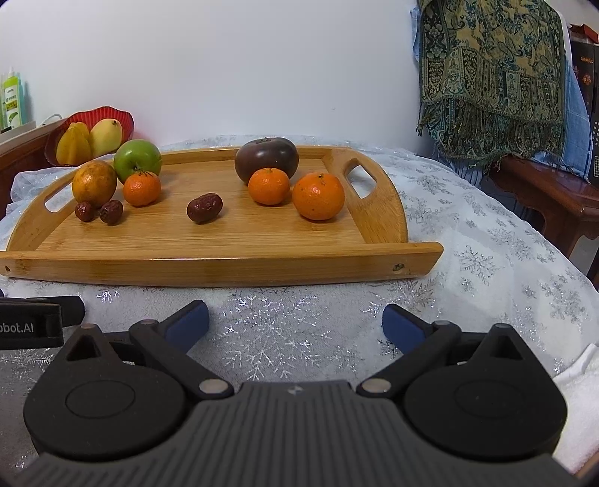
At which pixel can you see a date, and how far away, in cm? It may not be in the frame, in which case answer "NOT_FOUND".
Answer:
column 204, row 208, 21.7 cm
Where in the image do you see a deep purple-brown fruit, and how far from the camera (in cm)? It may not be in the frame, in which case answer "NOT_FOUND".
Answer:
column 266, row 158, 26.3 cm
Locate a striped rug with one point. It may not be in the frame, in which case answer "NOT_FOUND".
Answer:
NOT_FOUND
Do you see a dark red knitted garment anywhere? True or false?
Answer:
False
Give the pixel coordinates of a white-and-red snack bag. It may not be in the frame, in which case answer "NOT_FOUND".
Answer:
NOT_FOUND
